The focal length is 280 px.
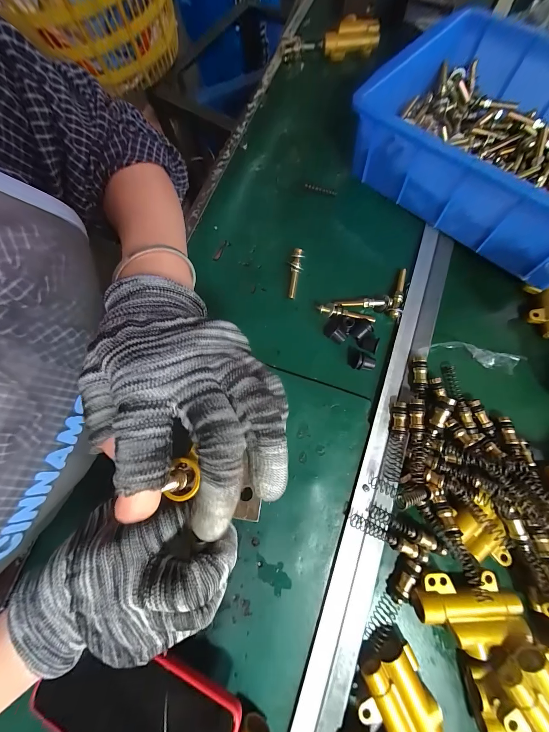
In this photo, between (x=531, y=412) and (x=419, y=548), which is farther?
(x=531, y=412)

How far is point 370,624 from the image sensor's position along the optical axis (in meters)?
0.246

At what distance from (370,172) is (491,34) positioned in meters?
0.206

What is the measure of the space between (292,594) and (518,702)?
17.2 centimetres

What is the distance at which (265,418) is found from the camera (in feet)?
0.392

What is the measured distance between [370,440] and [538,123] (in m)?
0.418

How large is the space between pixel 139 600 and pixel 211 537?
0.072 m

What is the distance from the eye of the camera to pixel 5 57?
6.09 inches

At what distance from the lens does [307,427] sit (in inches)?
11.15

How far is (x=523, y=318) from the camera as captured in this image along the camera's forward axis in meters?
0.308

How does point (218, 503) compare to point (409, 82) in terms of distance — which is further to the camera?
point (409, 82)

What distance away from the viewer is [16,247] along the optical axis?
0.145 m

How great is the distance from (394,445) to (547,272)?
0.231 metres

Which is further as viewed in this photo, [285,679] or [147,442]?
[285,679]

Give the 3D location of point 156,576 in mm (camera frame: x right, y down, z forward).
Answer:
(-60, 108, 141)

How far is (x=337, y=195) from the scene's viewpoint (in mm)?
355

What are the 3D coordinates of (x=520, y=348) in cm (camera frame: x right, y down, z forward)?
(27.0, -1.9, 30.3)

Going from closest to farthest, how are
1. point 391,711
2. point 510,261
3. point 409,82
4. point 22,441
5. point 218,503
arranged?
point 218,503, point 22,441, point 391,711, point 510,261, point 409,82

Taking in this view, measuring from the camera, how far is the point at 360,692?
0.735 feet

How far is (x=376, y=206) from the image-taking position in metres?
0.350

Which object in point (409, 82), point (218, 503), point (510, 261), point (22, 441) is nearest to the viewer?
point (218, 503)

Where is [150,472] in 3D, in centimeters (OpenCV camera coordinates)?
(-4.7, 4.0, 10.4)
